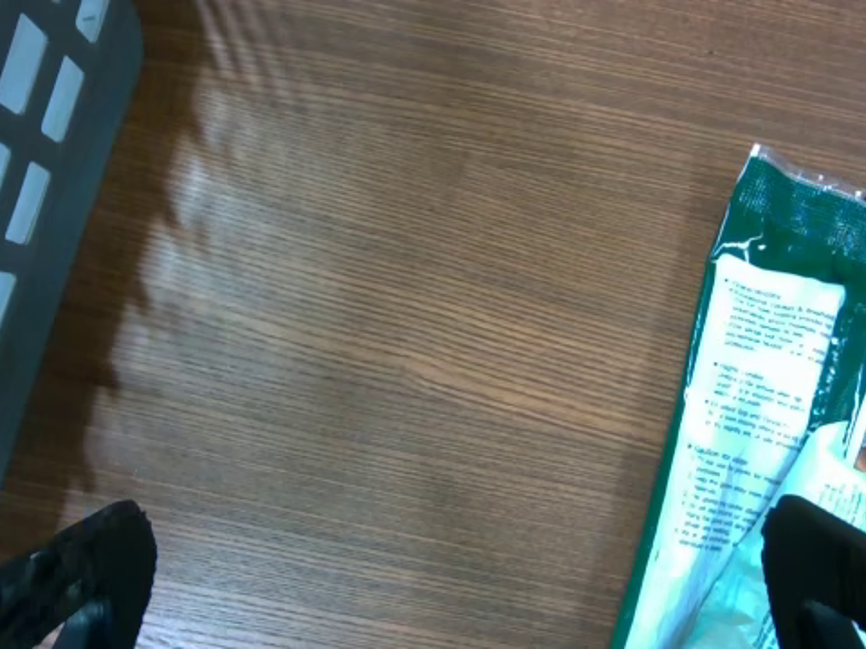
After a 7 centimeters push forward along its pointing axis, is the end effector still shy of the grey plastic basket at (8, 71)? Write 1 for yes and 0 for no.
1
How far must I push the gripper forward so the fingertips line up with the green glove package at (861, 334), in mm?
approximately 136 millimeters
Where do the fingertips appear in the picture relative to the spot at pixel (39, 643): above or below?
above
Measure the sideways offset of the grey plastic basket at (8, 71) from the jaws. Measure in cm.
12.8 centimeters left
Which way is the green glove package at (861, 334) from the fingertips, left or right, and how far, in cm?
16.0 centimeters right
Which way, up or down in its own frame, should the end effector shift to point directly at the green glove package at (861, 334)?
down
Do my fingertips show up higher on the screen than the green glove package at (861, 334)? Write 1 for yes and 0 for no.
0
